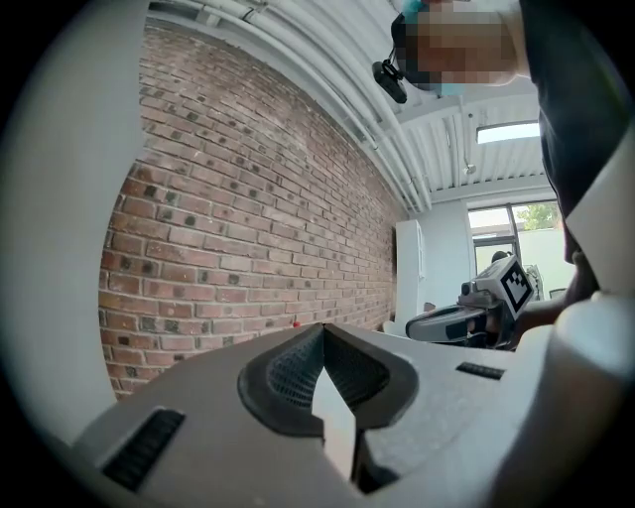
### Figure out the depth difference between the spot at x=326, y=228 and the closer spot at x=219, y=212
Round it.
0.42 meters.

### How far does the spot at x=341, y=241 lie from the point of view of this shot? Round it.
0.99 meters.

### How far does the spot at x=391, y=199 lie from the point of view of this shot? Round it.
1.96 meters.

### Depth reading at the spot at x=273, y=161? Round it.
0.65 meters.

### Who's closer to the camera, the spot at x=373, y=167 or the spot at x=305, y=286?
The spot at x=305, y=286.

